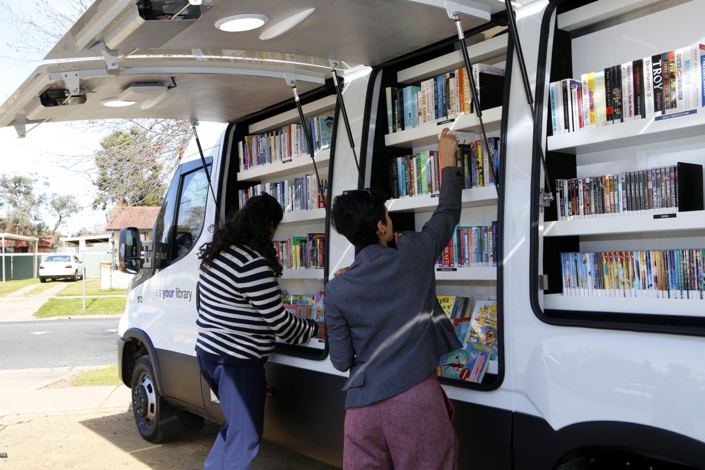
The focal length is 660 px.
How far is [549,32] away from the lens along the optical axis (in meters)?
2.88

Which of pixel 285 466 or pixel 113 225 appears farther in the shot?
pixel 113 225

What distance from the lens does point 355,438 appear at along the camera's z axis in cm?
277

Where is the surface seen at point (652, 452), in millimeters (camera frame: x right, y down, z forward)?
(1019, 737, 2232)

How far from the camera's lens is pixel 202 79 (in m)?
4.23

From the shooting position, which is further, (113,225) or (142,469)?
(113,225)

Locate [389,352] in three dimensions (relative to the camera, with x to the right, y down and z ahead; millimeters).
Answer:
(154, 493, 2750)

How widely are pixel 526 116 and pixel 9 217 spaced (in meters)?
74.6

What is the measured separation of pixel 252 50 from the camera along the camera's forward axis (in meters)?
3.68

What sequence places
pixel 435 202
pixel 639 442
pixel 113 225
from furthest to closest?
pixel 113 225 > pixel 435 202 > pixel 639 442

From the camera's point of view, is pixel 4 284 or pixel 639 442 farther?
pixel 4 284

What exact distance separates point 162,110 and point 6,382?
268 inches

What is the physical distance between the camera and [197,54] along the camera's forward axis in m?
3.82

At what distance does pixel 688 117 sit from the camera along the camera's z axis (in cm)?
246

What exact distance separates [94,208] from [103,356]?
112 inches

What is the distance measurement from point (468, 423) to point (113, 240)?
2610 centimetres

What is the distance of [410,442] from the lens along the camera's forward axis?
104 inches

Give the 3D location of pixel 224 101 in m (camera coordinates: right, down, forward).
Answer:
(-0.95, -0.98, 4.84)

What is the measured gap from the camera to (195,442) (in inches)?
249

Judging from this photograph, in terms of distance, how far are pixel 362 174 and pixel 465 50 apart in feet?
3.27

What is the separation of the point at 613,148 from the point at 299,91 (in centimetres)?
230

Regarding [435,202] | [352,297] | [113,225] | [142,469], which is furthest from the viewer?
[113,225]

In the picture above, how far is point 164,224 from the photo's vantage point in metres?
5.89
